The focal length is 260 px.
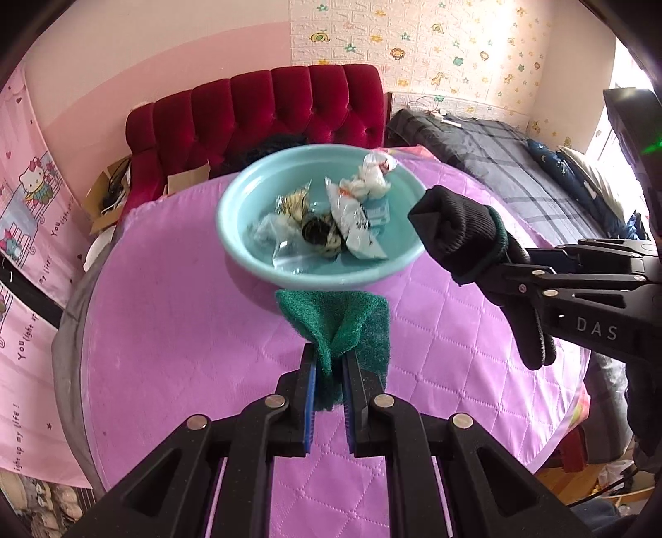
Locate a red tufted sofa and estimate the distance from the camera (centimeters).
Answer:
[265, 108], 90.1 centimeters

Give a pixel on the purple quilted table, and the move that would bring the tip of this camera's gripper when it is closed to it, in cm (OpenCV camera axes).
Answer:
(166, 331), offset (-21.8, 2.7, 16.3)

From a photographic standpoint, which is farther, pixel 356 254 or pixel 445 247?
pixel 356 254

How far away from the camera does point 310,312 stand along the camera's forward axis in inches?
4.93

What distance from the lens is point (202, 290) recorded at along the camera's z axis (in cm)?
33.0

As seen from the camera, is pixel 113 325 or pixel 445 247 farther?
pixel 113 325

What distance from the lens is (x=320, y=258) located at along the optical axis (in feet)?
1.111

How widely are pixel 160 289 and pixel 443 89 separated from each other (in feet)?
5.838

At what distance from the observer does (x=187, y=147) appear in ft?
2.909

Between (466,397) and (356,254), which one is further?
(356,254)

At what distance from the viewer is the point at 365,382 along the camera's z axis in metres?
0.085

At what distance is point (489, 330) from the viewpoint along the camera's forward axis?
291 millimetres

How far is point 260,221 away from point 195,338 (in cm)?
19.0

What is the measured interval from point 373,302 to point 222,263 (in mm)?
296

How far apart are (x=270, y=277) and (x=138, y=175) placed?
1.107 meters

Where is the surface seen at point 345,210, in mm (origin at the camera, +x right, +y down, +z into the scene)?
(26, -106, 344)

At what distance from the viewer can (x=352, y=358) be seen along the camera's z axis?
10.1 centimetres

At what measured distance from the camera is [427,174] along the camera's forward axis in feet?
1.557

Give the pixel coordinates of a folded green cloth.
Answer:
(337, 321)

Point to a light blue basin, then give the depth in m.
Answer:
[232, 207], 0.301 m

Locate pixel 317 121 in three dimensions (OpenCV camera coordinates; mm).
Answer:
(-39, -770, 1005)
